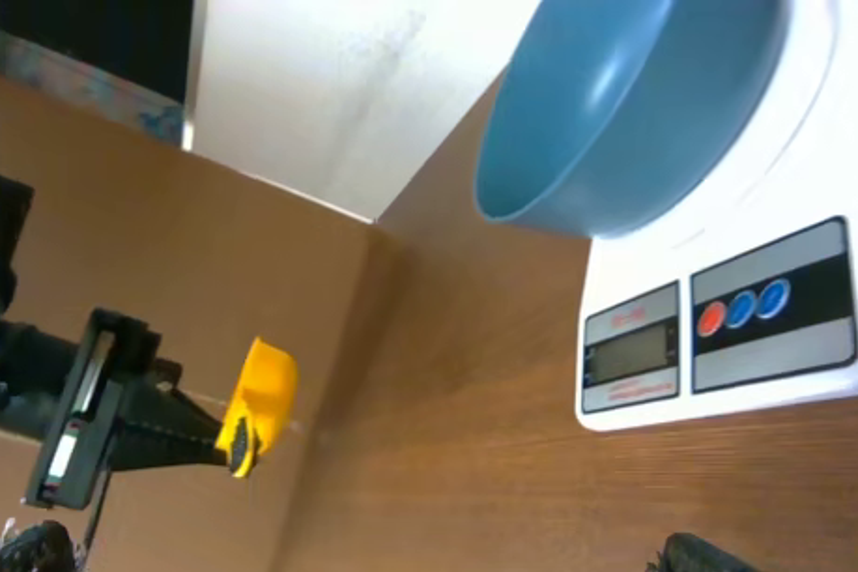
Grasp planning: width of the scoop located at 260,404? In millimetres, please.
32 millimetres
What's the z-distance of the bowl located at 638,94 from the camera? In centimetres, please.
21.8 centimetres
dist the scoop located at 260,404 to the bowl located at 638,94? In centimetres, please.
21.7 centimetres
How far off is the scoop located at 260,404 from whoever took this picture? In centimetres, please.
31.1 centimetres
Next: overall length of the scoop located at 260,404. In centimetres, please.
6.9 centimetres
